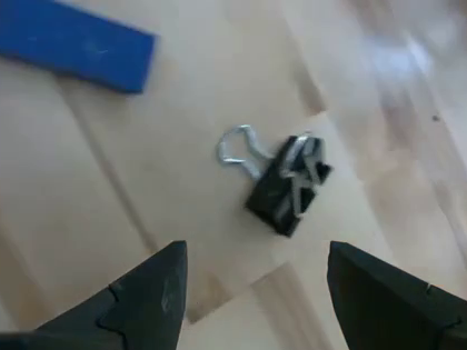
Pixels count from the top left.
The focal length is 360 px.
Sweeping the blue eraser-like block located at 40,32 away from the binder clip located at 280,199 means moving it which way in the image, left or right?
Answer: Left
To crop this photo so the binder clip stays in but the blue eraser-like block located at 40,32 is cut off, which side should I trim from, left or right?
Answer: Left
